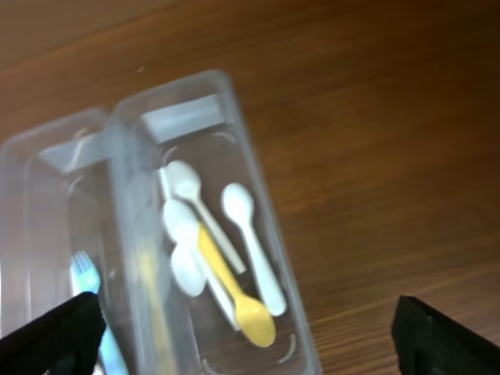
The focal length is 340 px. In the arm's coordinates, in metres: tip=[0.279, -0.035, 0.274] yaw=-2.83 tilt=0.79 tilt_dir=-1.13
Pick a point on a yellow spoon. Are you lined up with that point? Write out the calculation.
Yellow spoon: pixel (253, 317)
Spot straight below the gripper: (280, 311)
Gap right in the picture: about -0.027 m
Gap up in the picture: about -0.007 m
Picture right, in the arm's axes = (cos(yaw), sin(yaw)) = (cos(-2.83), sin(-2.83)) = (-0.952, -0.307)
Picture up, in the arm's axes = (-sin(yaw), cos(yaw)) = (0.307, -0.952)
Move = gap right * picture right + gap up * picture up = -0.027 * (-0.952, -0.307) + (-0.007) * (0.307, -0.952) = (0.024, 0.015) m
New position = tip + move = (0.279, -0.035) + (0.024, 0.015) = (0.303, -0.020) m
Length of the move = sqrt(0.024^2 + 0.015^2) = 0.028 m
Lined up (within 0.02 m)? 0.028 >= 0.02, so no
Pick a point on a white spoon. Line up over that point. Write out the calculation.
White spoon: pixel (236, 198)
Spot straight below the gripper: (280, 311)
Gap right in the picture: about -0.047 m
Gap up in the picture: about 0.123 m
Picture right, in the arm's axes = (cos(yaw), sin(yaw)) = (cos(-2.83), sin(-2.83)) = (-0.952, -0.307)
Picture up, in the arm's axes = (-sin(yaw), cos(yaw)) = (0.307, -0.952)
Move = gap right * picture right + gap up * picture up = -0.047 * (-0.952, -0.307) + 0.123 * (0.307, -0.952) = (0.083, -0.103) m
New position = tip + move = (0.279, -0.035) + (0.083, -0.103) = (0.362, -0.138) m
Length of the move = sqrt(0.083^2 + (-0.103)^2) = 0.132 m
Lined up before the move (within 0.02 m)? 0.132 >= 0.02, so no
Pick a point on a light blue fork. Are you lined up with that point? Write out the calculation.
Light blue fork: pixel (84, 275)
Spot straight below the gripper: (280, 311)
Gap right in the picture: about -0.229 m
Gap up in the picture: about 0.037 m
Picture right, in the arm's axes = (cos(yaw), sin(yaw)) = (cos(-2.83), sin(-2.83)) = (-0.952, -0.307)
Picture up, in the arm's axes = (-sin(yaw), cos(yaw)) = (0.307, -0.952)
Move = gap right * picture right + gap up * picture up = -0.229 * (-0.952, -0.307) + 0.037 * (0.307, -0.952) = (0.229, 0.035) m
New position = tip + move = (0.279, -0.035) + (0.229, 0.035) = (0.508, 0.000) m
Length of the move = sqrt(0.229^2 + 0.035^2) = 0.232 m
Lined up (within 0.02 m)? 0.232 >= 0.02, so no
